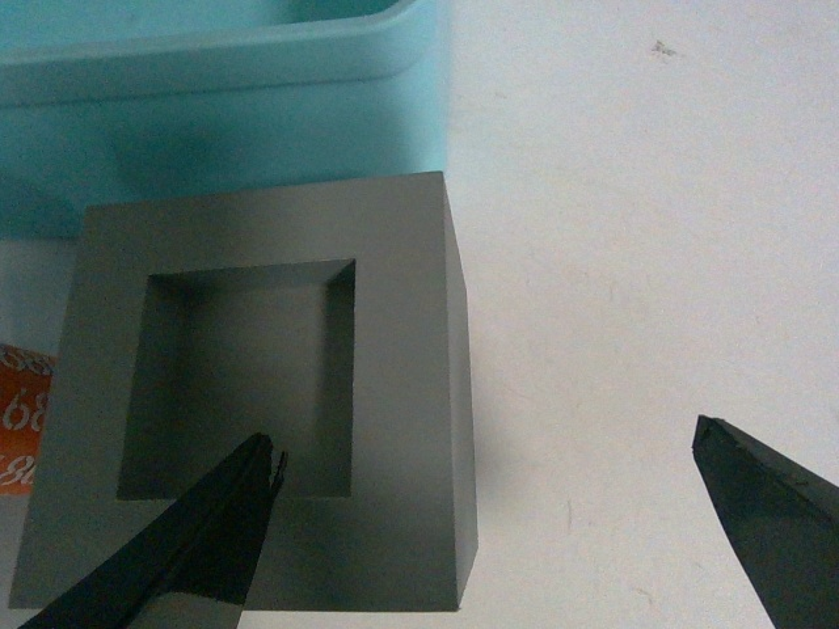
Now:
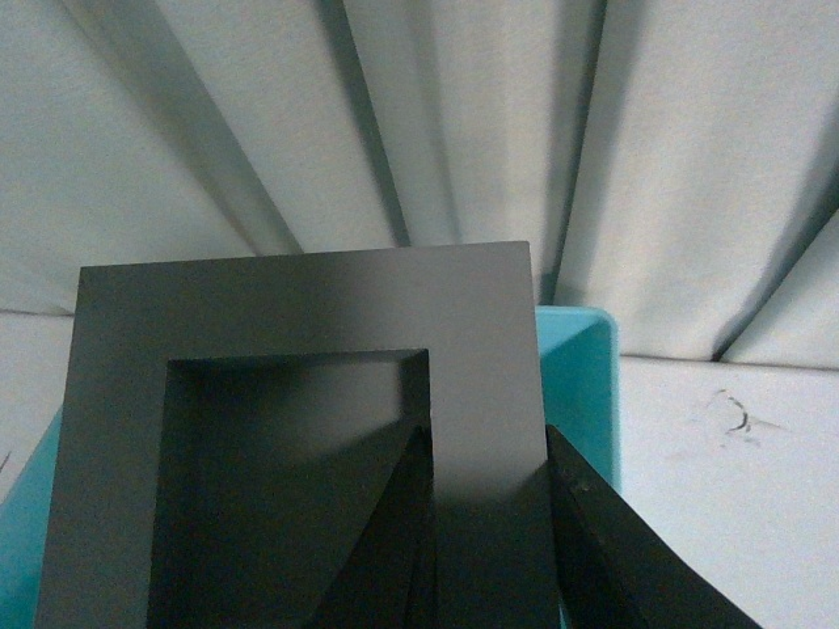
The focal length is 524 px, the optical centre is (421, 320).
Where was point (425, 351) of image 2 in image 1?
moved
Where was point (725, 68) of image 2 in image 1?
out of view
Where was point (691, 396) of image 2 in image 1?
out of view
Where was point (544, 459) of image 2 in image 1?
on the gripper
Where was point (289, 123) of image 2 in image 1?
out of view
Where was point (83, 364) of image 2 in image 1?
moved
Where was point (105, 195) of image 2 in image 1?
out of view
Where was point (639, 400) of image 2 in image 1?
out of view
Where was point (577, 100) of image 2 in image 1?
out of view
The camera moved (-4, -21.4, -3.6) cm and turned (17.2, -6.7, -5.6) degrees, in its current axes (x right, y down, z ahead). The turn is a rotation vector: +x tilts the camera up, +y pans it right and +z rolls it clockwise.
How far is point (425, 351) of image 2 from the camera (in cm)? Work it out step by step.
Same point in image 1: it moved, so can't triangulate
Estimated depth ≈ 9.8 cm
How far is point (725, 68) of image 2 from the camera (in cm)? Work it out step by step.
Same point in image 1: out of view, so can't triangulate
Estimated depth ≈ 17.9 cm
